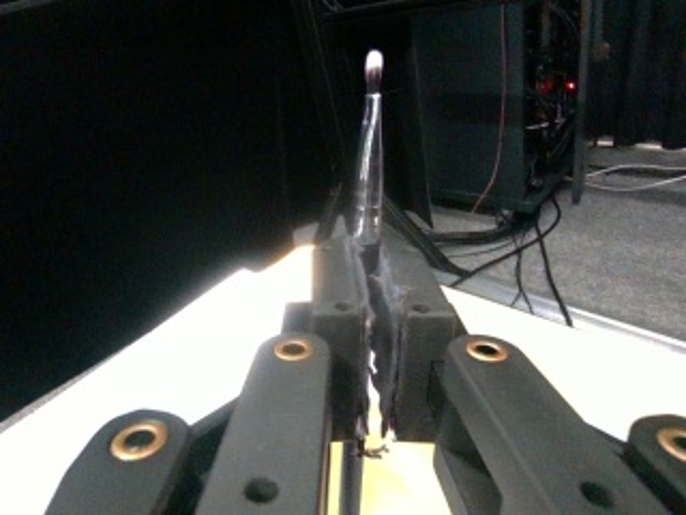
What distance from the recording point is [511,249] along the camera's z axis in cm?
155.0

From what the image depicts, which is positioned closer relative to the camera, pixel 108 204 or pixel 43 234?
pixel 43 234

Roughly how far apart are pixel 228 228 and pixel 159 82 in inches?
10.61

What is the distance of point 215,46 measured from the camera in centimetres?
74.9

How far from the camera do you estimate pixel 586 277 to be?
1.374m

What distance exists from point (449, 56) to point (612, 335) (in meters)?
0.902

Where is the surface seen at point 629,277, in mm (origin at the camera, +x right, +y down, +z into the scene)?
(794, 57, 1338)

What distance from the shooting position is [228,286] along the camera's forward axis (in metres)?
0.510

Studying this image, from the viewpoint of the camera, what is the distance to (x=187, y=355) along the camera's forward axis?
429 millimetres

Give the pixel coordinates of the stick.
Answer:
(371, 162)

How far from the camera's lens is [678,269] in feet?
4.354

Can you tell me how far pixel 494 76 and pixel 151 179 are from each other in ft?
3.552

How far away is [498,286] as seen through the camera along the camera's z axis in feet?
4.629

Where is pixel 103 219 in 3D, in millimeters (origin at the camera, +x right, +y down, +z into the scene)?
(-347, -54, 655)

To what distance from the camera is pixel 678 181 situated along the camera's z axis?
1674mm

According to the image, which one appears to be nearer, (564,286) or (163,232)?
(163,232)

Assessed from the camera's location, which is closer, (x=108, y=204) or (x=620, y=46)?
(x=108, y=204)

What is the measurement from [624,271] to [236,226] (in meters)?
1.122
